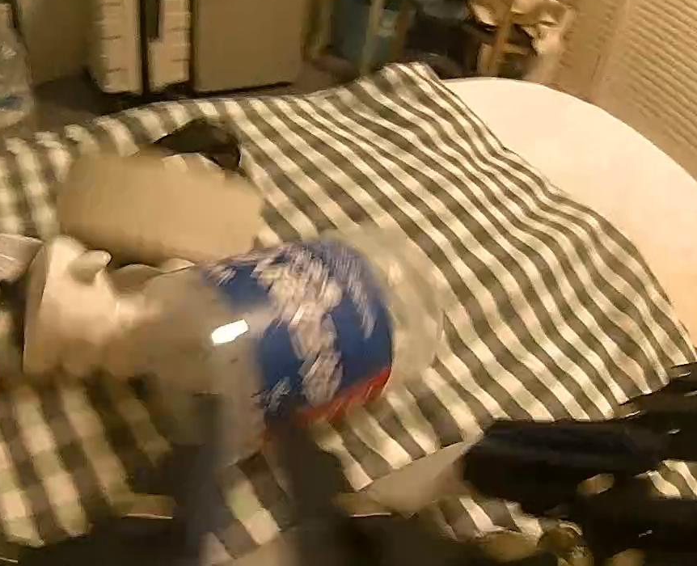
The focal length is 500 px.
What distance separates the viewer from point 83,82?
1.415m

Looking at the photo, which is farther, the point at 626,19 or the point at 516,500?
the point at 626,19

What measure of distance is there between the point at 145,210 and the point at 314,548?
11.8 centimetres

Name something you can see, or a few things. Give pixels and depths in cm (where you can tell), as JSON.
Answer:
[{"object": "white ring", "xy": [158, 208]}, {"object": "clear jar", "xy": [304, 336]}, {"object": "white roll", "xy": [70, 303], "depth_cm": 13.9}]

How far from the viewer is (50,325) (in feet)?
0.452

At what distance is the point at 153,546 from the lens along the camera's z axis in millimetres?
70

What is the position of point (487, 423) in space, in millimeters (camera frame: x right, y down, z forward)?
(58, 56, 192)

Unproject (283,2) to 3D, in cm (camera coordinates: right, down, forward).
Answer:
(-16.4, -86.7, 136.6)

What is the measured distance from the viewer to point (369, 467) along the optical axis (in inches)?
6.57

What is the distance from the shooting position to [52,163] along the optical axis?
0.735 ft

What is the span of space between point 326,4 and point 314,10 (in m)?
0.061

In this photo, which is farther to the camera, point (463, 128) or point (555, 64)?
point (555, 64)

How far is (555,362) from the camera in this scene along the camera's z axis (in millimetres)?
226

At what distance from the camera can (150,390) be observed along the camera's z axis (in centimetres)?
16.5

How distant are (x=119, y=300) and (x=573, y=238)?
0.248 m

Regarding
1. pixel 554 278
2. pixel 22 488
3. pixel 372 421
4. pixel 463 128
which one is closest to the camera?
pixel 22 488

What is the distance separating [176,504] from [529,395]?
0.170 meters

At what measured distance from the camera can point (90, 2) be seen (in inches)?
44.01
